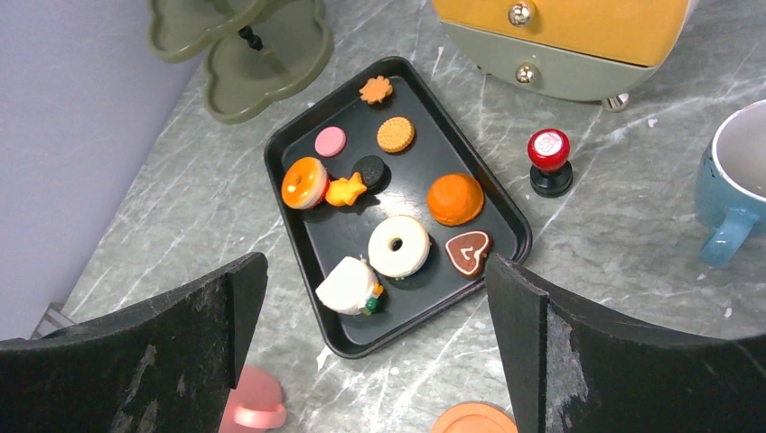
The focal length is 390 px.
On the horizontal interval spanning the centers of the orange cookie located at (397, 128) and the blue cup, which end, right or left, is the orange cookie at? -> left
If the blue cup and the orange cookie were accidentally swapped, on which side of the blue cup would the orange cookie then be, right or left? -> right
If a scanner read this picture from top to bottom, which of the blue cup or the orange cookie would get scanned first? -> the orange cookie
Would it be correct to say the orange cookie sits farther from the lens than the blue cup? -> yes
